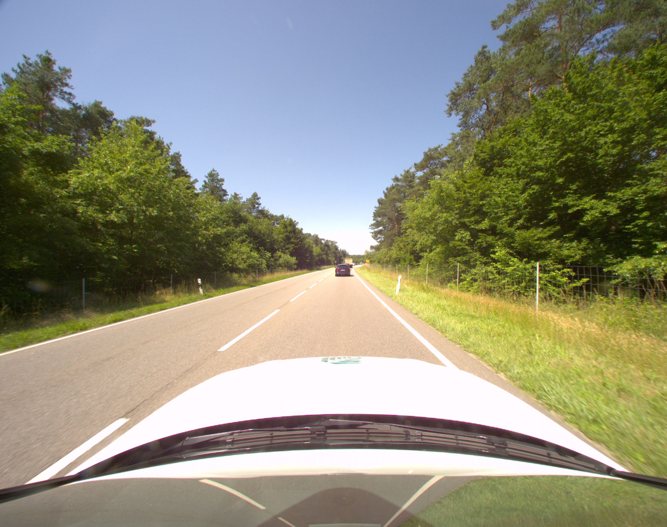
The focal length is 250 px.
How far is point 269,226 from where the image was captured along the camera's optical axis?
5119 centimetres

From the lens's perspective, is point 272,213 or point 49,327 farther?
point 272,213

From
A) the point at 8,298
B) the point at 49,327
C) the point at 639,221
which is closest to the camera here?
the point at 49,327

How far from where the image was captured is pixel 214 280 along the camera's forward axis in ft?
64.1

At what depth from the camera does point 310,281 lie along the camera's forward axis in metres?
21.5

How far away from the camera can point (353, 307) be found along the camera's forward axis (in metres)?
8.71

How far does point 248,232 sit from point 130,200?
23307mm

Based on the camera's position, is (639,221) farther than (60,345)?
Yes

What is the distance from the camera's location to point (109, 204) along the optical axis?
515 inches

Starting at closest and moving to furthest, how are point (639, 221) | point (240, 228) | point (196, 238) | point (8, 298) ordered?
1. point (639, 221)
2. point (8, 298)
3. point (196, 238)
4. point (240, 228)

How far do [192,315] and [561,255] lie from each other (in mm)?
13878

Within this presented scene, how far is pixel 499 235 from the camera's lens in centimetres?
1298

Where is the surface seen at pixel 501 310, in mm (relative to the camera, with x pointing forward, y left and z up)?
(6465, -4232, -1232)

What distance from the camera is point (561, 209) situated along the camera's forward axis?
11.5 metres

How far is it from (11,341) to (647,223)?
18.5 m

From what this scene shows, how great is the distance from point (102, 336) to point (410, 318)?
7283mm

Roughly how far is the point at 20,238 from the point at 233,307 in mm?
8842

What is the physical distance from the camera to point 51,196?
40.0 ft

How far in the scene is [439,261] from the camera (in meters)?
26.0

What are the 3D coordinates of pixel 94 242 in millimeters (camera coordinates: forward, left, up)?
(10913, 10673, 837)

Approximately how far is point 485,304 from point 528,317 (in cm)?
158

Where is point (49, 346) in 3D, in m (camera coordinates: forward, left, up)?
(4.92, 5.69, -1.64)
